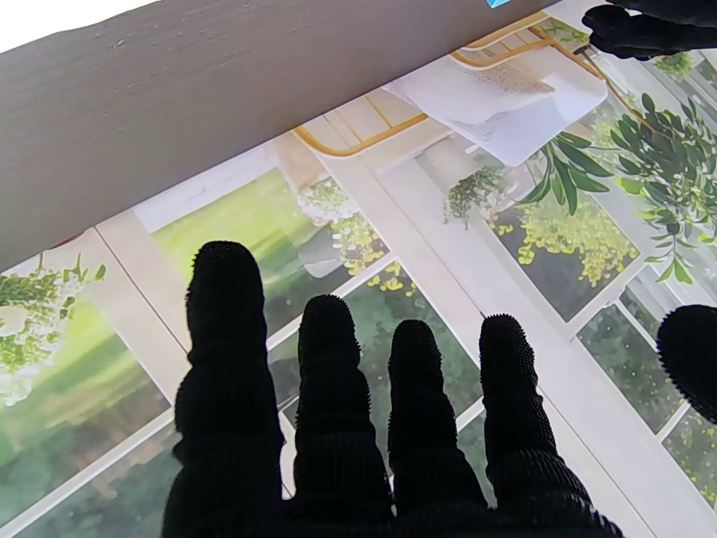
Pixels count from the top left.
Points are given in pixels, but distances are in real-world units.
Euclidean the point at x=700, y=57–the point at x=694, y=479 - 76.3 cm
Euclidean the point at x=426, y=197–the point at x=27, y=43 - 40.3 cm
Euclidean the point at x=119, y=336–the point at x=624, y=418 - 60.7 cm
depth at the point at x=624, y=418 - 48.6 cm
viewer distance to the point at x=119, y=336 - 47.4 cm
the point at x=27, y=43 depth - 24.2 cm
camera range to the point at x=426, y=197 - 53.9 cm
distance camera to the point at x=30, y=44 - 24.2 cm
